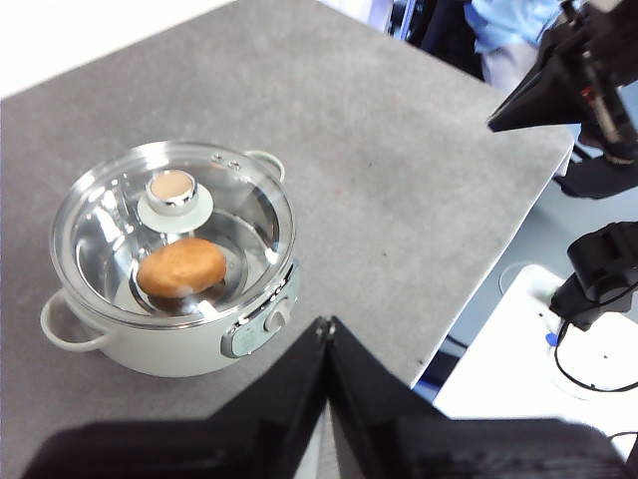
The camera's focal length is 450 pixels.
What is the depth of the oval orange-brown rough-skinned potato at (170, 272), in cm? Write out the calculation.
True span ≈ 9.6 cm
Edges: (139, 286), (221, 252)
Apparent span = √((221 - 139)² + (286 - 252)²) = 89 px
Distance = focal length · true span / apparent span = 450 · 9.6 / 89 = 48.5 cm
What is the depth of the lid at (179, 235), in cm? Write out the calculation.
True span ≈ 23.4 cm
Edges: (52, 235), (293, 235)
Apparent span = 293 - 52 = 241 px
Distance = focal length · true span / apparent span = 450 · 23.4 / 241 = 43.7 cm
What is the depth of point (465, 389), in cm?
54.2
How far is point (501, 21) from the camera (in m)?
1.418
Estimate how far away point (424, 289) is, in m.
0.622
